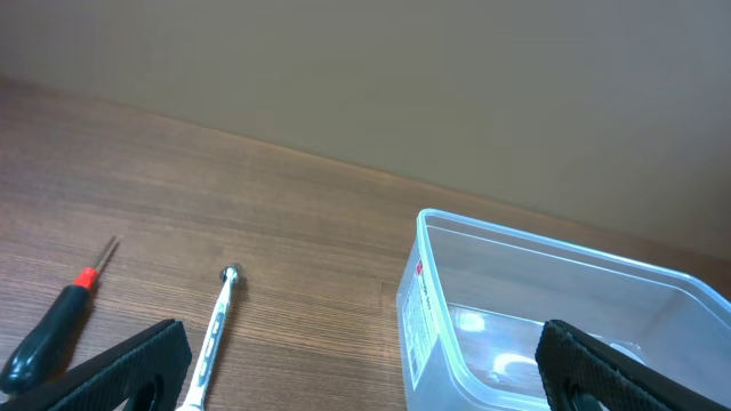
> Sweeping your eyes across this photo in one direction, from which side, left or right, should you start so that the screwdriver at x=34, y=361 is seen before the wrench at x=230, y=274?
left
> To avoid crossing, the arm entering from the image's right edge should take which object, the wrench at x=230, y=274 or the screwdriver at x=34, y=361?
the wrench
